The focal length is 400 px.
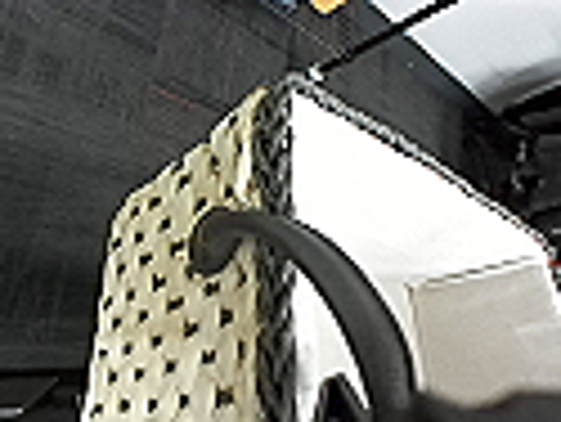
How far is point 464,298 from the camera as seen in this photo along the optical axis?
0.45 metres

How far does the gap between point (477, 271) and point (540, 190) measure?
1.21m

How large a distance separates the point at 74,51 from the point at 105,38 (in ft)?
0.27

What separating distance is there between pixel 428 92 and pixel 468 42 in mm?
278

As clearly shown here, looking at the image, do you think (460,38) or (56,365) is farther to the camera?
(460,38)

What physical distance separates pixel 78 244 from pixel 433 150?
4.968ft

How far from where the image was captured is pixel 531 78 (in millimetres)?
1752

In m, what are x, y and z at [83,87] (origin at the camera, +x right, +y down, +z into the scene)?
(-0.407, -0.254, 0.836)

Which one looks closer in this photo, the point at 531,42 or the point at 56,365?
the point at 56,365

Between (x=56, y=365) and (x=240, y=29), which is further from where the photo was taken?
(x=240, y=29)

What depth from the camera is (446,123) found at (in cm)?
192.3

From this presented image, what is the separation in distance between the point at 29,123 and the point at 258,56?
2.138ft

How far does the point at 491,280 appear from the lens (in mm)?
438

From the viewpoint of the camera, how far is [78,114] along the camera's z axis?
822mm

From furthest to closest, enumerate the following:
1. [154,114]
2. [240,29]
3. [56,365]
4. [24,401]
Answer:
[240,29]
[154,114]
[56,365]
[24,401]

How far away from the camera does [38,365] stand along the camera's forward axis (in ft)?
2.32

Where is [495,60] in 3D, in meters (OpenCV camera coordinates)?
(0.898, -0.626, 1.682)

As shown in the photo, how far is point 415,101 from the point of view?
5.751 feet

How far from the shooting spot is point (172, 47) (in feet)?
3.26

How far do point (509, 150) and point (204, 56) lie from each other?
1869 millimetres

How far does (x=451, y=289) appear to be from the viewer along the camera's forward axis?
45.6 cm

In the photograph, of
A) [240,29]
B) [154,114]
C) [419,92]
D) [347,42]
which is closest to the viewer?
[154,114]

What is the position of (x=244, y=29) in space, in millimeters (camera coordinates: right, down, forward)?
(-102, -519, 1162)
